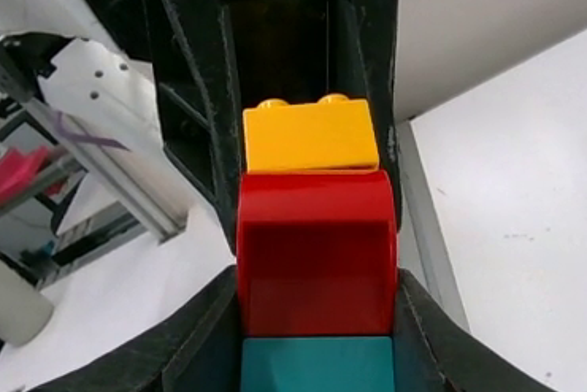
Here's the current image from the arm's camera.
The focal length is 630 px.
Operator: Say which is nearer to the lens: the yellow brick at x=327, y=134 or the teal-blue lego brick at x=314, y=389.
Robot: The teal-blue lego brick
Operator: Sanity check: how long is the yellow brick at x=327, y=134 really?
Robot: ~1.2 inches
